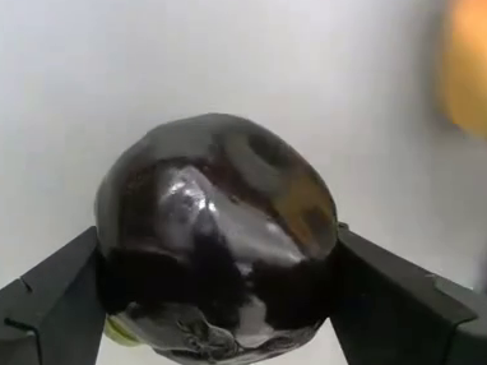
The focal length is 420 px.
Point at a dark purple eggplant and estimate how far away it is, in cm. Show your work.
Position in the image: (219, 238)
Endpoints: (97, 246), (338, 237)
Size in pixels = sqrt((338 - 97)^2 + (246 - 237)^2) = 241 px
Physical size ≈ 5.2 cm
Distance from the camera = focal length * physical size / size in pixels = 420 * 5.2 / 241 = 9.1 cm
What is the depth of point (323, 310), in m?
0.09
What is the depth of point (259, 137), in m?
0.10
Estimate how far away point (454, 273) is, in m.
0.18
